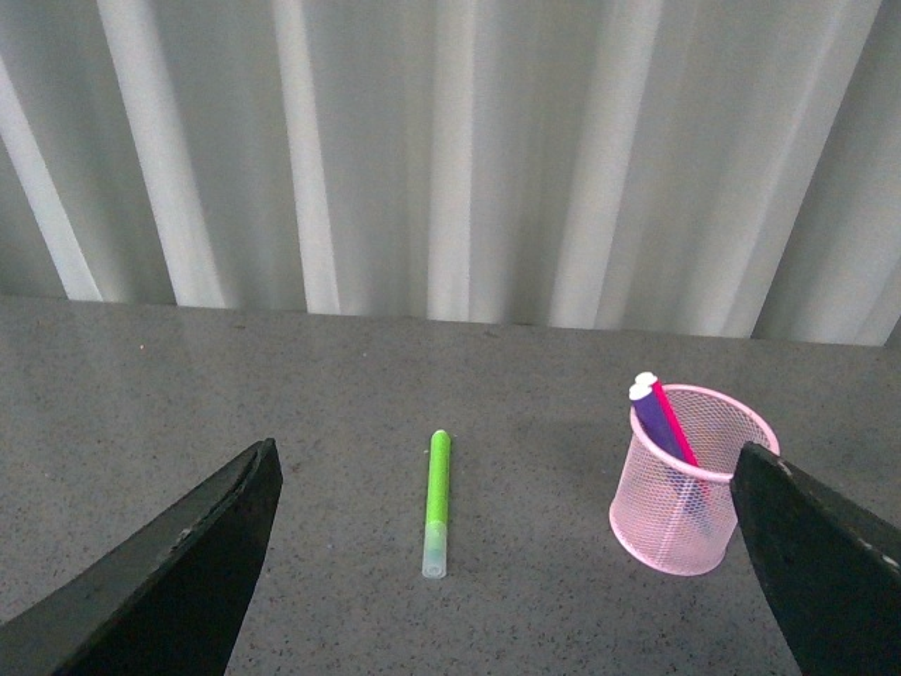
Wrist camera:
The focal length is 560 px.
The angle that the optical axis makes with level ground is 30 deg.
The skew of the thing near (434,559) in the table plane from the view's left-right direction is 90 deg.
